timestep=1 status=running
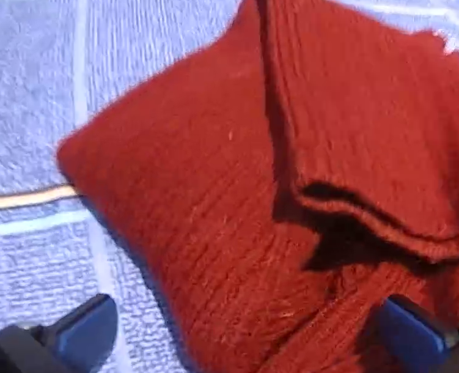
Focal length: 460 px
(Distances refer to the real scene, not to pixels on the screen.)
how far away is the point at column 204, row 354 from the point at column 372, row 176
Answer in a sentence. Taking depth into account, the point at column 372, row 176 and the point at column 204, row 354 are 7.5 centimeters apart.
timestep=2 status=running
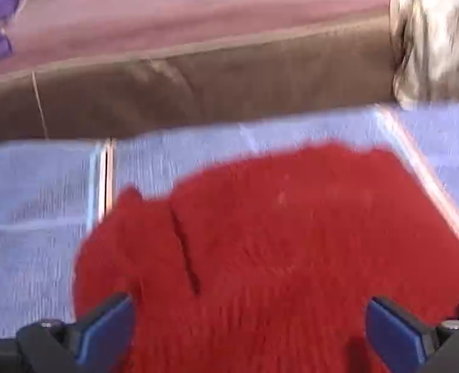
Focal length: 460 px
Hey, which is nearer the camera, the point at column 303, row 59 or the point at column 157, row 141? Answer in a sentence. In the depth comparison of the point at column 303, row 59 and the point at column 157, row 141, the closer one is the point at column 157, row 141.
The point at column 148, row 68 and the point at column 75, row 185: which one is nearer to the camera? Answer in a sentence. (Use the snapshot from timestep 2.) Between the point at column 148, row 68 and the point at column 75, row 185, the one more in the foreground is the point at column 75, row 185.
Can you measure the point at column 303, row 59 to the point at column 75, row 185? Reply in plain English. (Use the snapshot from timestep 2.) Straight-line distance, the point at column 303, row 59 to the point at column 75, row 185: 62.1 centimeters.
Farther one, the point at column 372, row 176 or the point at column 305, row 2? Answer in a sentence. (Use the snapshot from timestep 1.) Of the point at column 372, row 176 and the point at column 305, row 2, the one farther from the camera is the point at column 305, row 2.
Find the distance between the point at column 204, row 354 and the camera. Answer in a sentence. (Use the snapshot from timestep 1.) The distance between the lens and the point at column 204, row 354 is 12.6 centimeters.
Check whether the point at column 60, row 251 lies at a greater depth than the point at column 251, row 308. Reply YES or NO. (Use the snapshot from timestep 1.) YES
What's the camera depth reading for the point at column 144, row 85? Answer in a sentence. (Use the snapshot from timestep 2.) The point at column 144, row 85 appears at a camera distance of 79.5 centimeters.
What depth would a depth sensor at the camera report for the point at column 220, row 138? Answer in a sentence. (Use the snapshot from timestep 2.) The camera sees the point at column 220, row 138 at a depth of 46.8 centimeters.
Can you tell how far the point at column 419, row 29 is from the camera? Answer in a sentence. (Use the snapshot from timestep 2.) The distance from the camera to the point at column 419, row 29 comes out to 87.0 centimeters.
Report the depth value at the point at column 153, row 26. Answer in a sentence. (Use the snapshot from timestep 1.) The estimated depth of the point at column 153, row 26 from the camera is 23.0 centimeters.
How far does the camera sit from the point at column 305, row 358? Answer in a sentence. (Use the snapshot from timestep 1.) In camera coordinates, the point at column 305, row 358 has a depth of 12.7 centimeters.
